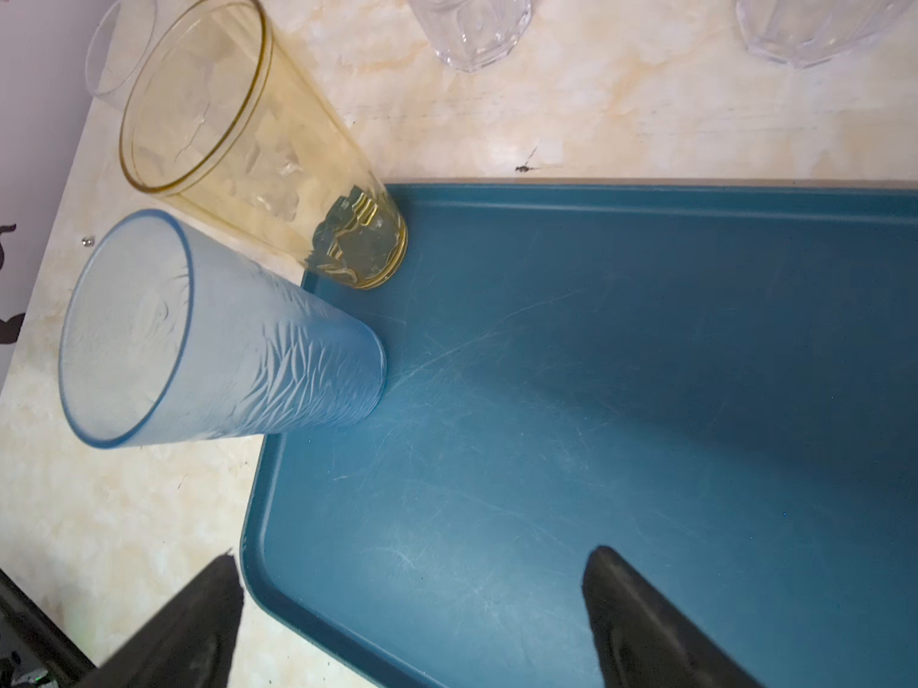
(1) How far forward, along the gripper's axis, is the tray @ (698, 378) from the tips of the jaws?
Solution: roughly 10.5 cm
(2) My fingers vs the tray: how far apart, left to right?
Solution: 13.5 cm right
